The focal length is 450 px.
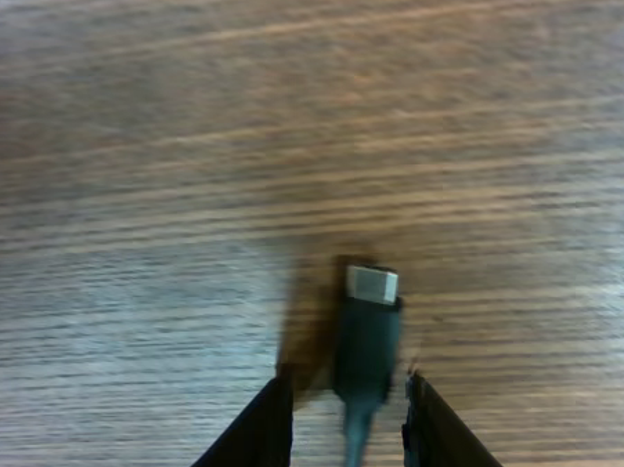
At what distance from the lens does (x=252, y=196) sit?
80mm

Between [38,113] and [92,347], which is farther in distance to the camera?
[92,347]

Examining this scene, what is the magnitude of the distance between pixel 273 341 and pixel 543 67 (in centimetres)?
6.9

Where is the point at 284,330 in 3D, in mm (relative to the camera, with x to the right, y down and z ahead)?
(-5, 20, 91)

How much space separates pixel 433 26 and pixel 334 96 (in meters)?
0.018

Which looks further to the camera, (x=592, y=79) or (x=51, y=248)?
(x=51, y=248)

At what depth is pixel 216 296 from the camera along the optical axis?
0.294 feet

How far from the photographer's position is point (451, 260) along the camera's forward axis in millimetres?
80

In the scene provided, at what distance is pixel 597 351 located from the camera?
0.274ft

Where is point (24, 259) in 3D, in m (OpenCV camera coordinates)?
(-0.056, 0.005, 0.092)

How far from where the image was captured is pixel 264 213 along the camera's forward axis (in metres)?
0.081

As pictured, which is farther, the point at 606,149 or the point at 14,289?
the point at 14,289

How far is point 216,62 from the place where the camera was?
0.072 metres

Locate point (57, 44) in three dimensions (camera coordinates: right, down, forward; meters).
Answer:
(-0.040, -0.030, 0.074)

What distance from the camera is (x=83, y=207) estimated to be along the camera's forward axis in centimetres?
8.5

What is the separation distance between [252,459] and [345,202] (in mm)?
42

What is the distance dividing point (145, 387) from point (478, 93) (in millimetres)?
91

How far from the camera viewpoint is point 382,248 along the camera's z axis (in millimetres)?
80

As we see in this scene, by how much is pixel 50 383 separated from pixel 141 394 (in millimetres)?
21

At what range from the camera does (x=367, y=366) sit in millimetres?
87

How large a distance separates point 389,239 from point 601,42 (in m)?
0.044
